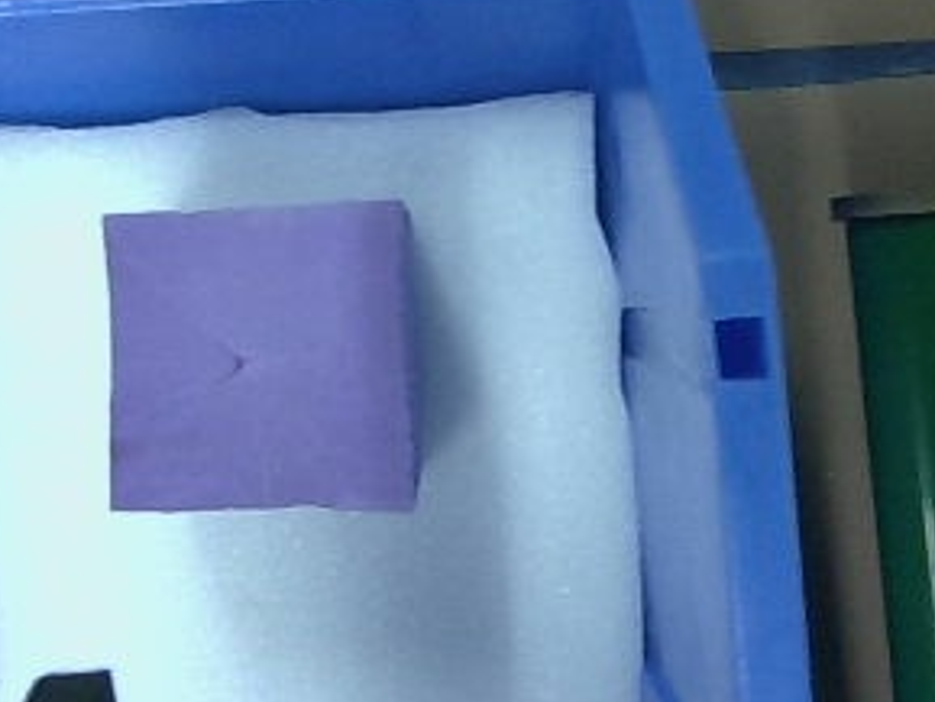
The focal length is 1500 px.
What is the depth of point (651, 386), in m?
0.309
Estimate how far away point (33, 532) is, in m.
0.348
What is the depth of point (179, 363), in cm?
29.1
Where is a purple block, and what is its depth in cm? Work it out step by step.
Pixel: (263, 373)
Endpoints: (258, 207), (265, 505)
Apparent size = √((265 - 258)² + (505 - 207)²) = 298 px
Physical size ≈ 5.8 cm
Depth = focal length · physical size / apparent size = 1500 · 5.8 / 298 = 29.2 cm
